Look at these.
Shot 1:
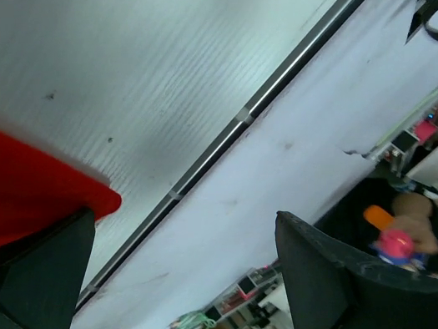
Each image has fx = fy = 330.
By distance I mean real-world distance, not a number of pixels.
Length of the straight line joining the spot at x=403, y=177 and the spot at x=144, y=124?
The distance is about 92.9 cm.
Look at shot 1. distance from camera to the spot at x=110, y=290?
23.6 cm or so.
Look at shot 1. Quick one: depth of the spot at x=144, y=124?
Looks like 14.0 cm.
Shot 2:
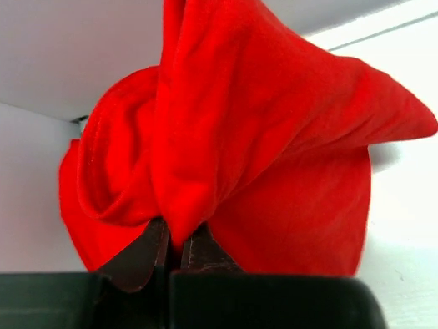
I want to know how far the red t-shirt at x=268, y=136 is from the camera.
The depth is 15.1 cm.
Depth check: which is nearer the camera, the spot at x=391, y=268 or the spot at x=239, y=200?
the spot at x=239, y=200
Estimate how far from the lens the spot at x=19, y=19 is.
I'd say 29.9 cm.
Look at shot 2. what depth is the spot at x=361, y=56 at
The spot at x=361, y=56 sits about 38.3 cm away.
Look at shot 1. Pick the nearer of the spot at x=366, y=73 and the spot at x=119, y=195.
Looks like the spot at x=119, y=195.
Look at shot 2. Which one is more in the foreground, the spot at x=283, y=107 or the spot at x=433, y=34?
The spot at x=283, y=107 is closer to the camera.
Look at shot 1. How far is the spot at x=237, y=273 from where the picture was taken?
Depth: 61.5 cm.
